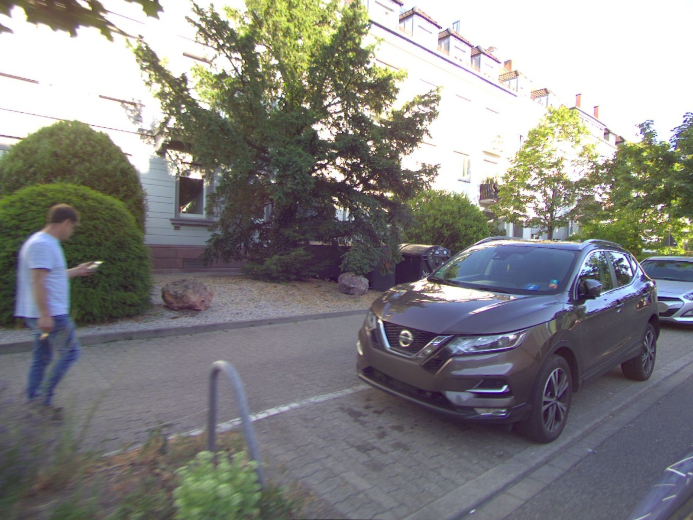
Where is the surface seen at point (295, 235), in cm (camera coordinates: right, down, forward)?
(-126, -56, 1047)

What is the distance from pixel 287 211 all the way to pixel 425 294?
7798 mm

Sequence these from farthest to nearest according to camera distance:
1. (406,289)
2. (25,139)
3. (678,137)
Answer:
(678,137) → (25,139) → (406,289)

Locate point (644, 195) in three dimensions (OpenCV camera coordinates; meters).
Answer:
(9.00, -1.89, 13.22)

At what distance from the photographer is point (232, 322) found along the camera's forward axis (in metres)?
7.06

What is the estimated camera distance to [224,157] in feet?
27.0

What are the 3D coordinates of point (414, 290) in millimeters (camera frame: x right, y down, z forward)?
(650, 288, 4170)

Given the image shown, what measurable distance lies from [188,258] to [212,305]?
6.52 meters

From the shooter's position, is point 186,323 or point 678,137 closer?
point 186,323

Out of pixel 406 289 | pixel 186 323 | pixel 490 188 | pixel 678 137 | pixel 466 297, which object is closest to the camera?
pixel 466 297

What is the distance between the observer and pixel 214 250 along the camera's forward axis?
12.9m

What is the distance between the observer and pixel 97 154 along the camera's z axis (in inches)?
356

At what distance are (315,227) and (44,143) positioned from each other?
19.3ft

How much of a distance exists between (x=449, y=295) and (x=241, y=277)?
27.3ft

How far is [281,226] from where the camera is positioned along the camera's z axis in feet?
35.4

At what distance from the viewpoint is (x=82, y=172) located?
8.49 meters

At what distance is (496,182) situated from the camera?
81.6 ft

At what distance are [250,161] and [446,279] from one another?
22.1 feet

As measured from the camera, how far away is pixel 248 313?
7.74 meters

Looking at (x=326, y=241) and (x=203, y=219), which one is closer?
(x=326, y=241)

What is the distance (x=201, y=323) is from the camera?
6.69 metres

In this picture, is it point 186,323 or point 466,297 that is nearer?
point 466,297

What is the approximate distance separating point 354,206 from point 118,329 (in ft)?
19.6
